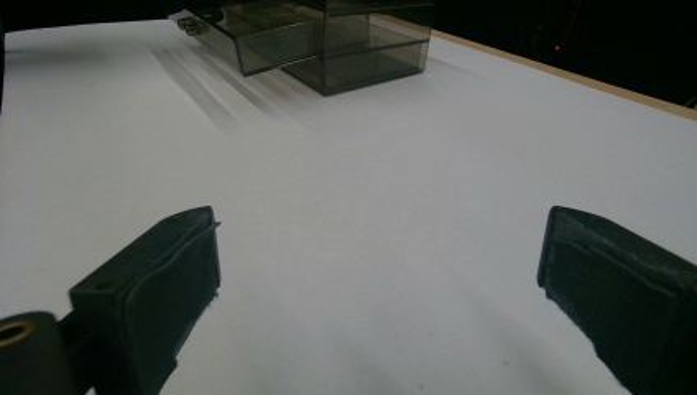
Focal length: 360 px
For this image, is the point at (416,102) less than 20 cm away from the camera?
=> No.
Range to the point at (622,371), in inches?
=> Roughly 2.7 in.
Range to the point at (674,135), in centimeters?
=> Roughly 30.0 cm.
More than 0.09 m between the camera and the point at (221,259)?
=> Yes.
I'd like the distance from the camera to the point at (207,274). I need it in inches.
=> Roughly 3.2 in.
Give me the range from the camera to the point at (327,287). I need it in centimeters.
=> Roughly 16.2 cm.
